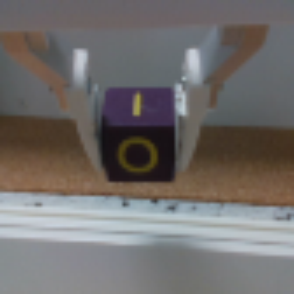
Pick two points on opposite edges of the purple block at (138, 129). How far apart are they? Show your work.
True span ~ 5.0 cm
Opposite edges: (138, 89), (138, 180)
Span in pixels = 180 - 89 = 91 px
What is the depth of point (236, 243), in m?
0.23
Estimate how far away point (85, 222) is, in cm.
25.0
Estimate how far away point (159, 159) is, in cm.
19.5
